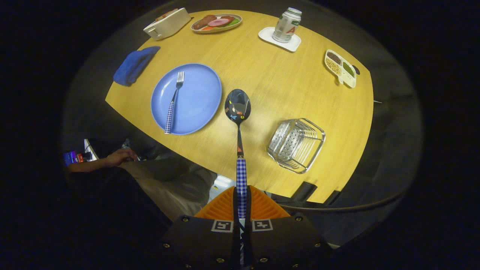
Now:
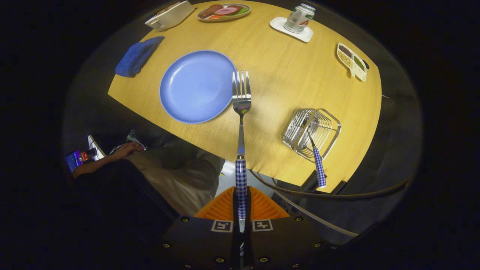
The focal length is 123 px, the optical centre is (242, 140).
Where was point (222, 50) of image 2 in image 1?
[210, 63]
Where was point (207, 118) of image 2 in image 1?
[194, 130]
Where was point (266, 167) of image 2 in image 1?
[253, 179]
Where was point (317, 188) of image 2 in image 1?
[308, 199]
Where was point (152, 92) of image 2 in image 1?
[145, 103]
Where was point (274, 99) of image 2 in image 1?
[259, 111]
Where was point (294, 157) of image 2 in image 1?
[280, 169]
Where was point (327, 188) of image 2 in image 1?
[320, 199]
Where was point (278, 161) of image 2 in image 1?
[264, 174]
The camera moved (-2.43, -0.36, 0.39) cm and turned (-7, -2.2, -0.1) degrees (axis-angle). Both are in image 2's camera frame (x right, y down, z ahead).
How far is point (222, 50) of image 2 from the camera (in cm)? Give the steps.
Same point in image 1: (210, 63)
Lens distortion: too large to triangulate
Depth ≈ 23.7 cm
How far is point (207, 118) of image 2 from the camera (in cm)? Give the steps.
Same point in image 1: (194, 130)
Lens distortion: small
Corrected for the turn = (194, 130) rotated by (7, 2.2, 0.1) degrees = (199, 115)
Shift in x = 199 - 207 = -8 px, too small to triangulate
Depth ≈ 26.0 cm
